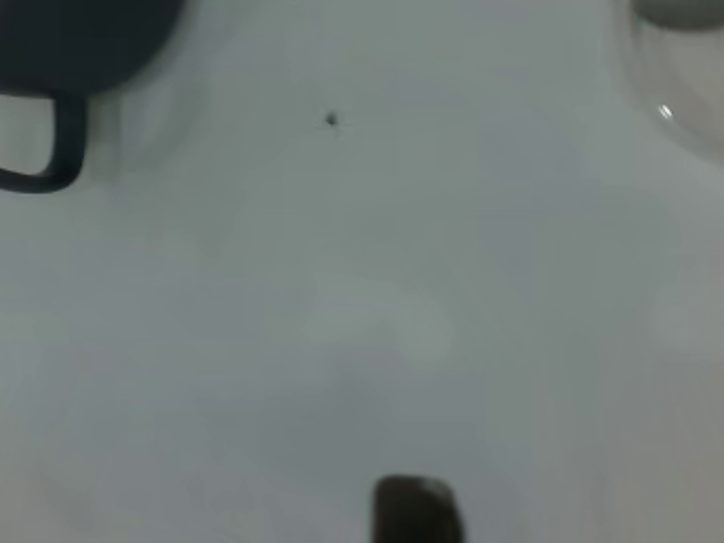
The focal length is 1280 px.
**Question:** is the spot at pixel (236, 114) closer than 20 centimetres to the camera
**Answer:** No

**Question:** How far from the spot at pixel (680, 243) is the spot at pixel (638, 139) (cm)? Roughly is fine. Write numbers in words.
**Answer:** Three centimetres

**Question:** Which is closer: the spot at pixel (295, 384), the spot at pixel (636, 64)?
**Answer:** The spot at pixel (636, 64)

